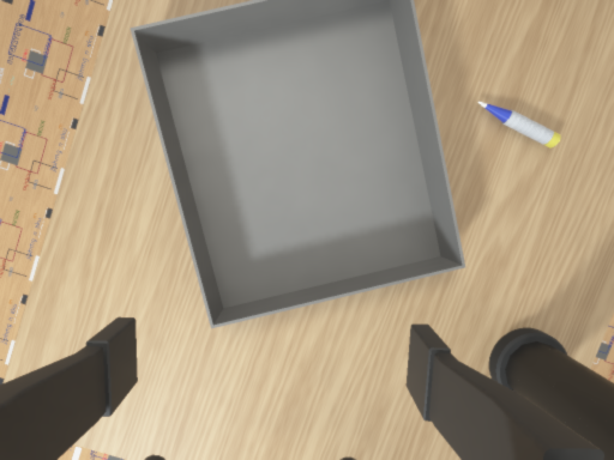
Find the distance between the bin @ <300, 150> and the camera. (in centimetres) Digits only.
43.2
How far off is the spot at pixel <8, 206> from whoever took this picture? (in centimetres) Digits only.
105.4
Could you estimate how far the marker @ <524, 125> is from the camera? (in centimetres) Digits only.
42.6
